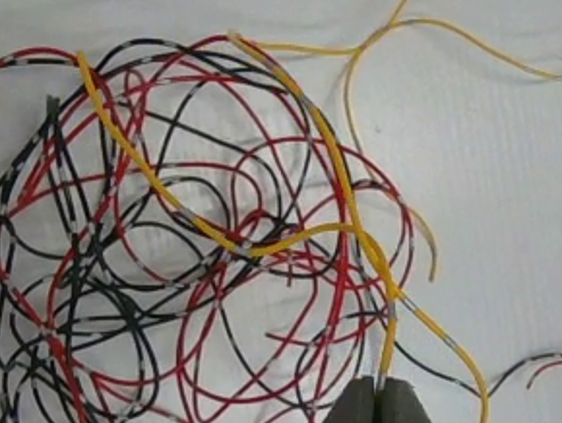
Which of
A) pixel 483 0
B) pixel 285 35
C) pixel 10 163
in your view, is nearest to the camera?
pixel 10 163

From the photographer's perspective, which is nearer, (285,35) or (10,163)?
(10,163)

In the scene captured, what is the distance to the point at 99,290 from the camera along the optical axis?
25.5 cm

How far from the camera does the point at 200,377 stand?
0.266 m

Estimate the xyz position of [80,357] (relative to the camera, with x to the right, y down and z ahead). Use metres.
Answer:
(-0.065, 0.048, 0.254)

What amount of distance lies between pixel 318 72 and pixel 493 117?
0.239 feet

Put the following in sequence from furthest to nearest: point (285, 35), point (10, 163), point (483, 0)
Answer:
1. point (483, 0)
2. point (285, 35)
3. point (10, 163)

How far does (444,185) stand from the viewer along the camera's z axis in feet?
0.951

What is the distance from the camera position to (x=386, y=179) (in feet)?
0.914

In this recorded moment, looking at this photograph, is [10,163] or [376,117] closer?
[10,163]

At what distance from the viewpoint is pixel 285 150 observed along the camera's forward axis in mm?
271

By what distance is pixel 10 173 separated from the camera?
0.247 meters

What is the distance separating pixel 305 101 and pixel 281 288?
0.214ft

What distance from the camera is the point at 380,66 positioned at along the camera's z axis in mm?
280

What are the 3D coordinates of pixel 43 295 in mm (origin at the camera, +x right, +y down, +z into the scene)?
(-74, 27, 250)

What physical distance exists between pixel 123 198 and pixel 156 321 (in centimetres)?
4.2

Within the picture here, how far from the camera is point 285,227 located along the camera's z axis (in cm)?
27.2

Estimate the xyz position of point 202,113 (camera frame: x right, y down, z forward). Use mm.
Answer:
(-25, -32, 263)

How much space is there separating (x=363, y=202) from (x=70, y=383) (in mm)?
118

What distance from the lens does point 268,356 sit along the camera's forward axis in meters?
0.273

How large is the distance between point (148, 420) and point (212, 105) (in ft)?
0.355

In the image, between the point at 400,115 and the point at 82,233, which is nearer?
the point at 82,233
